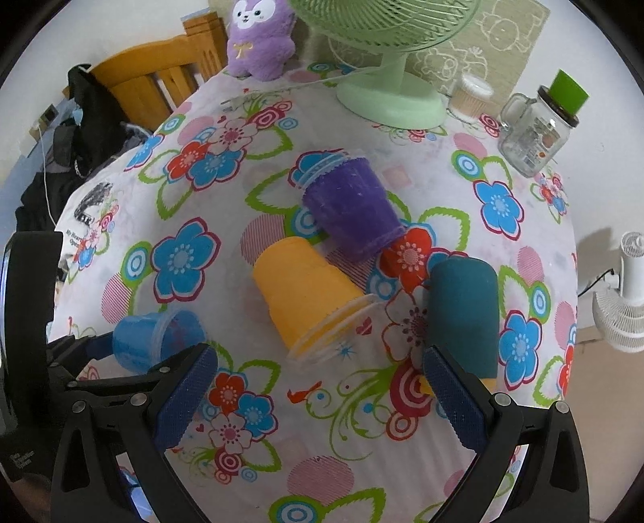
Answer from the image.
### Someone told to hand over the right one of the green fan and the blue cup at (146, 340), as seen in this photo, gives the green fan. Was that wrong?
no

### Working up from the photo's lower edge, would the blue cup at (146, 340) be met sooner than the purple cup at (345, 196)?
yes

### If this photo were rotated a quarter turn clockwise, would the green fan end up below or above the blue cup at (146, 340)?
below

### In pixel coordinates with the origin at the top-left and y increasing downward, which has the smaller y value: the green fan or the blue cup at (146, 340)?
the green fan

